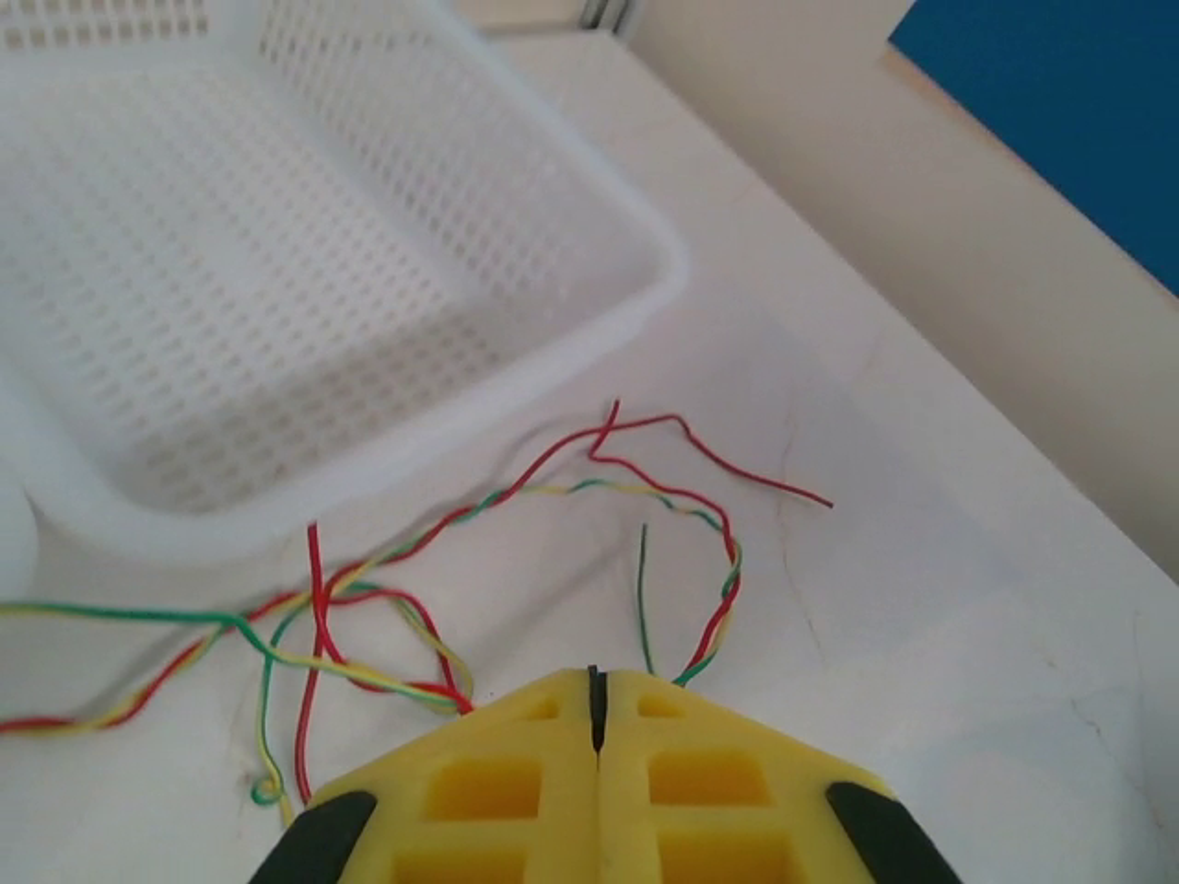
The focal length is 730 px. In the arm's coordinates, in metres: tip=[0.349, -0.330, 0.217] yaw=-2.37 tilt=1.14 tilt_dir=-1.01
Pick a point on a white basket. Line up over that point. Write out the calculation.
White basket: at (304, 244)
Going straight down, the gripper lands at: (363, 880)
Gap right in the image ≈ -0.082 m
Gap up in the image ≈ 0.276 m
Image right, in the arm's axes = (cos(yaw), sin(yaw)) = (cos(-2.37), sin(-2.37)) = (-0.717, -0.697)
Image up, in the arm's axes = (-sin(yaw), cos(yaw)) = (0.697, -0.717)
Move = gap right · image right + gap up · image up = -0.082 · (-0.717, -0.697) + 0.276 · (0.697, -0.717) = (0.251, -0.141) m
Target = tip + move = (0.349, -0.330) + (0.251, -0.141) = (0.600, -0.471) m
Length of the move = √(0.251² + (-0.141)²) = 0.288 m
Lined up already (within 0.02 m)? 0.288 ≥ 0.02, so no
